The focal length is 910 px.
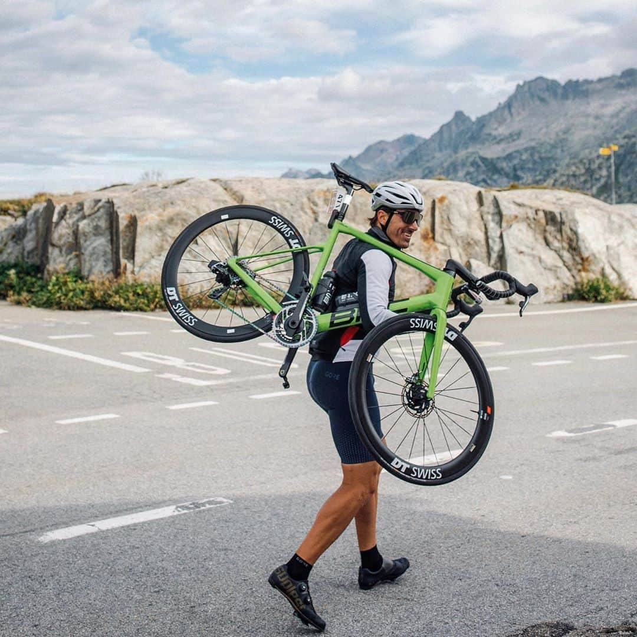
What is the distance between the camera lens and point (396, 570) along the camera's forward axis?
4738mm

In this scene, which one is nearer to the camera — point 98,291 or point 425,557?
point 425,557

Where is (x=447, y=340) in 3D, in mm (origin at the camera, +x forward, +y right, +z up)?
(4102, 581, -99)

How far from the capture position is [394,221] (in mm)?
4285

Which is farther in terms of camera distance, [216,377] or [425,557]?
[216,377]

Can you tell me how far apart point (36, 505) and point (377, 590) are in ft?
8.35

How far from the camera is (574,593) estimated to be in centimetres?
454

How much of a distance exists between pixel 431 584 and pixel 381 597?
0.31 meters

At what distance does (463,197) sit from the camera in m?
23.6

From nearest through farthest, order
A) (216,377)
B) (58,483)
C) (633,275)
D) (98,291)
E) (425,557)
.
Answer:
1. (425,557)
2. (58,483)
3. (216,377)
4. (98,291)
5. (633,275)

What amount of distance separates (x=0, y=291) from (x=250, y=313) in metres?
17.1

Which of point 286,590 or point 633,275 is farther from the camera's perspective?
point 633,275

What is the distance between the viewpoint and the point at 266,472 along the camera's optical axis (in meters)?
6.84

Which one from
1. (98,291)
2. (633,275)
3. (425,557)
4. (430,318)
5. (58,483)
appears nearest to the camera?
(430,318)

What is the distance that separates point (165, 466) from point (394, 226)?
3513 millimetres

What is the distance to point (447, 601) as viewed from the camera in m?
4.47

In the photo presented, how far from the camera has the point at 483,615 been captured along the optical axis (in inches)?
168

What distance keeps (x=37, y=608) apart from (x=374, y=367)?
8688 mm

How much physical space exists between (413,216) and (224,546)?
224cm

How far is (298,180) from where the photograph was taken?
76.8 ft

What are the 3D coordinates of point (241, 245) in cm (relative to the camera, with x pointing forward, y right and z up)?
(484, -41, 39)

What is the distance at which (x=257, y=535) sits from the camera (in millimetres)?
5434

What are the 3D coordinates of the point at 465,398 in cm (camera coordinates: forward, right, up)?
(1009, 163, -88)
